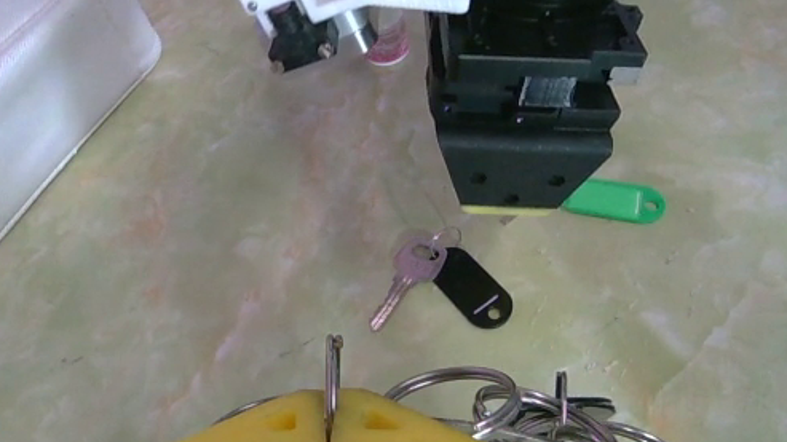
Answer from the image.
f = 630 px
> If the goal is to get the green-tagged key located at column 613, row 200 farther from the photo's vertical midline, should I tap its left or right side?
left
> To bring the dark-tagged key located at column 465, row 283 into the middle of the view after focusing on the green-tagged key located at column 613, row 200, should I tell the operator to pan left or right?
left
